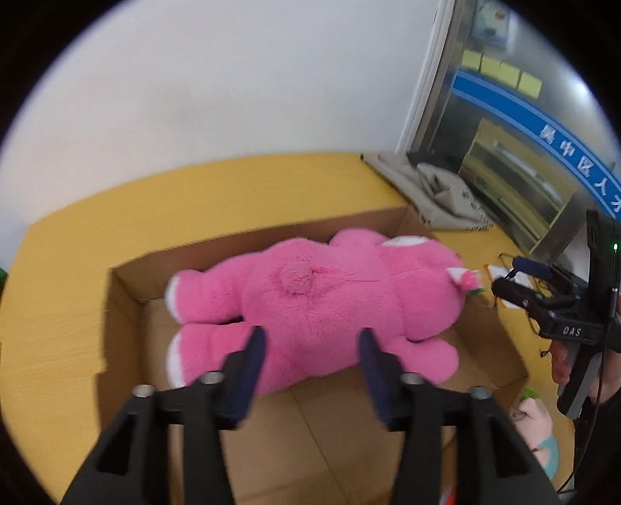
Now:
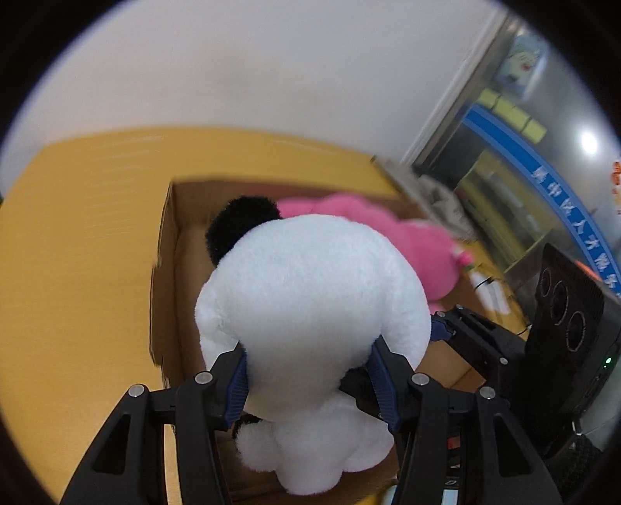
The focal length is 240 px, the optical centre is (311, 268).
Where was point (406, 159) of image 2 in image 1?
[401, 145]
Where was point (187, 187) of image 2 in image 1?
[128, 267]
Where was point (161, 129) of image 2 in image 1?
[129, 184]
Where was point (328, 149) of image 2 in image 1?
[309, 159]
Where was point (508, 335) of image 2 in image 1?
moved
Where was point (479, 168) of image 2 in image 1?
[481, 139]
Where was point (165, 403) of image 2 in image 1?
on the gripper
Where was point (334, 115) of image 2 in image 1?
[306, 120]
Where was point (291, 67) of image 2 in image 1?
[241, 84]
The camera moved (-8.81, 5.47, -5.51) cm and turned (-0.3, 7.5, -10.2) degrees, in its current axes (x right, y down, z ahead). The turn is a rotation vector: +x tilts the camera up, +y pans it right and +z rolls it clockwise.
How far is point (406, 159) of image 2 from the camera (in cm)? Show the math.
Same point in image 1: (401, 145)
Lens distortion: too large to triangulate
Estimated depth ≈ 89.6 cm
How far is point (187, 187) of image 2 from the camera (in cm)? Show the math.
Same point in image 1: (128, 267)
Lens distortion: too large to triangulate
Estimated depth ≈ 24.2 cm
